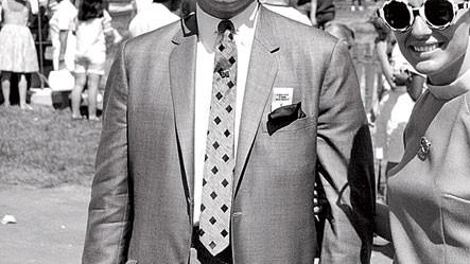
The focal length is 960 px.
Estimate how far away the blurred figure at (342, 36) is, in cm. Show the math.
Endpoints: (327, 24), (354, 45)
True size: about 27.3 cm
Size in pixels = sqrt((354 - 327)^2 + (45 - 24)^2) = 34 px
Distance from the camera = focal length * true size / size in pixels = 960 * 27.3 / 34 = 770.8 cm
